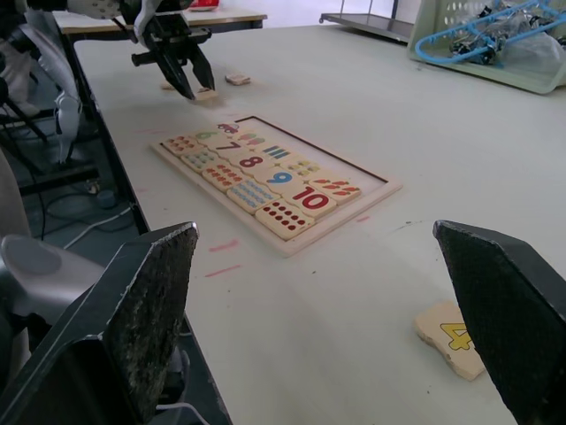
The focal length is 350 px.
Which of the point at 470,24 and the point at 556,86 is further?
the point at 470,24

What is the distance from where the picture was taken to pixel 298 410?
143 millimetres

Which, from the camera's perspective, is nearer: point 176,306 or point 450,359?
point 176,306

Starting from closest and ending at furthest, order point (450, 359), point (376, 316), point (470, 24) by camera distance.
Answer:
point (450, 359) → point (376, 316) → point (470, 24)

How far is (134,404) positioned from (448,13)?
743mm

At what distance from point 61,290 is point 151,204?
0.681ft

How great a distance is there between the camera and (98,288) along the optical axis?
0.063m

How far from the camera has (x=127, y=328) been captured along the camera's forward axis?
0.198 ft

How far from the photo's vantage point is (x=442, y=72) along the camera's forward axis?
0.546m

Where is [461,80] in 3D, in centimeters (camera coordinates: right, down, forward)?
(27.3, -19.7, 51.6)

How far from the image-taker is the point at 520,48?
1.785ft

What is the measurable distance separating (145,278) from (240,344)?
113mm

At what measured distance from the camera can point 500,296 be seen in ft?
0.236

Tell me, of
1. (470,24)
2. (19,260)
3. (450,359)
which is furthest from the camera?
(470,24)

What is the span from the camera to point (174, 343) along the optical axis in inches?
3.25

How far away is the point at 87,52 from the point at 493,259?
2.513 ft

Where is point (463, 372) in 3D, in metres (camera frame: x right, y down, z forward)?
(0.082, 0.073, 0.153)

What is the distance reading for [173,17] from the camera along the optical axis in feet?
1.315

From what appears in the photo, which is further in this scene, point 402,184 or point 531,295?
point 402,184

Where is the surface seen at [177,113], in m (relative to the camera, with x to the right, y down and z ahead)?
(-0.121, -0.113, 0.402)

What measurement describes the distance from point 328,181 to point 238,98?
0.227 metres

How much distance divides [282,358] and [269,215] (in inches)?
4.09

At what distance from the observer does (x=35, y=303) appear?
353 mm
